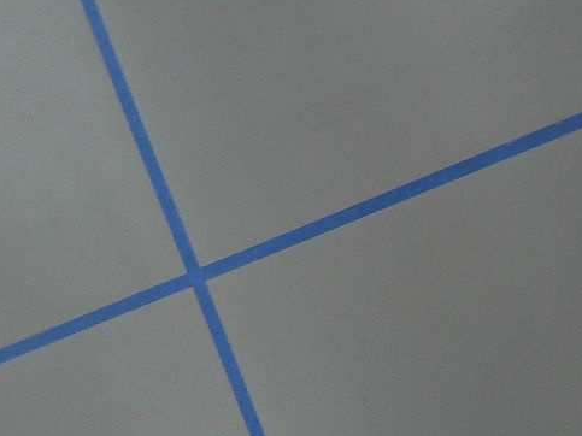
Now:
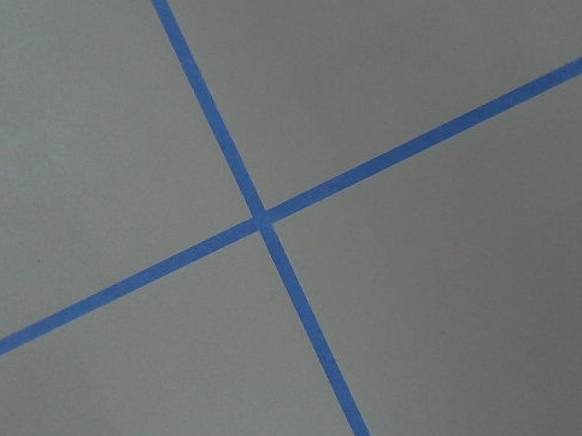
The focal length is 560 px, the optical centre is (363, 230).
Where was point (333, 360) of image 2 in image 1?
[256, 420]
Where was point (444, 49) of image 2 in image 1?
[382, 123]
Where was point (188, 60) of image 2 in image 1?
[134, 116]
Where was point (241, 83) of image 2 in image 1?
[184, 142]
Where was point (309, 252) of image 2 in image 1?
[239, 311]
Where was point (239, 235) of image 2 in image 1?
[172, 290]
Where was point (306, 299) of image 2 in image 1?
[234, 357]
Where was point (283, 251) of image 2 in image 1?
[214, 308]
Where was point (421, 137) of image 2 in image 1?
[354, 207]
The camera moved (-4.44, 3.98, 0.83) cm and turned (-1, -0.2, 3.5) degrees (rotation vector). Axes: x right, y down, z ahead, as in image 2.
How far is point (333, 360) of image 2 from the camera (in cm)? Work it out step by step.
Same point in image 1: (256, 420)
Lens distortion: small
With the camera's turn undone = (256, 420) rotated by (1, 0.2, -3.5) degrees = (270, 415)
Disparity in x = 270 - 333 = -63 px
Pixels from centre = 270 - 363 = -93 px
Depth = (focal length * move right - pixels from centre * move ahead) / disparity = (560 * (-4.44) - (-93) * 0.83) / (-63) = (-2486.4 - (-77.19)) / (-63) = -2409.21 / (-63) = 38.2 cm
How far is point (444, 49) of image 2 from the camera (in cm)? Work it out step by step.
Same point in image 1: (382, 123)
Lens distortion: small
With the camera's turn undone = (382, 123) rotated by (1, 0.2, -3.5) degrees = (377, 112)
Disparity in x = 377 - 444 = -67 px
Pixels from centre = 377 - 363 = 14 px
Depth = (focal length * move right - pixels from centre * move ahead) / disparity = (560 * (-4.44) - 14 * 0.83) / (-67) = (-2486.4 - 11.62) / (-67) = -2498.02 / (-67) = 37.3 cm
